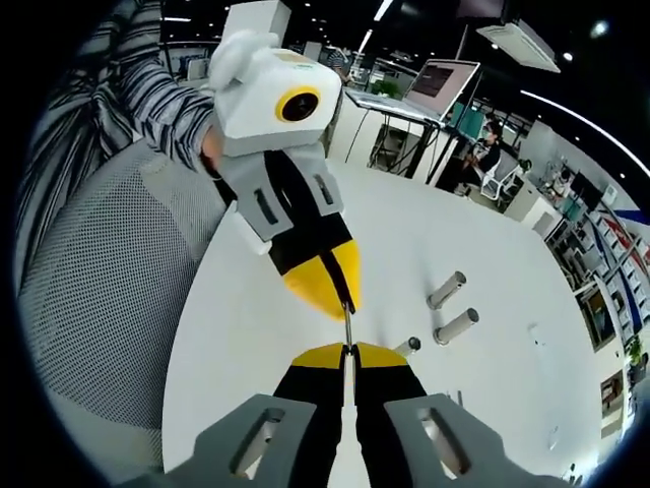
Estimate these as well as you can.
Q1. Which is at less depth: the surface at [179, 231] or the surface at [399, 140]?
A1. The surface at [179, 231].

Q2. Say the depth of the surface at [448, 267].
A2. 34 cm.

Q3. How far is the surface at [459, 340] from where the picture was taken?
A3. 24 cm.

